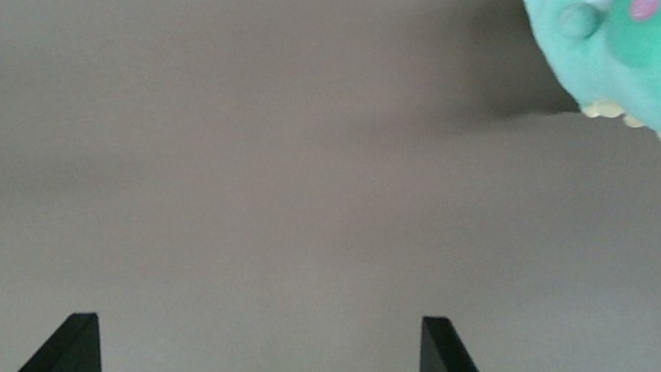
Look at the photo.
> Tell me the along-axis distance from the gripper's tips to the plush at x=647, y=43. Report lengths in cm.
17.2 centimetres
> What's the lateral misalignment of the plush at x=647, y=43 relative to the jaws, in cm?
right: 22.0 centimetres
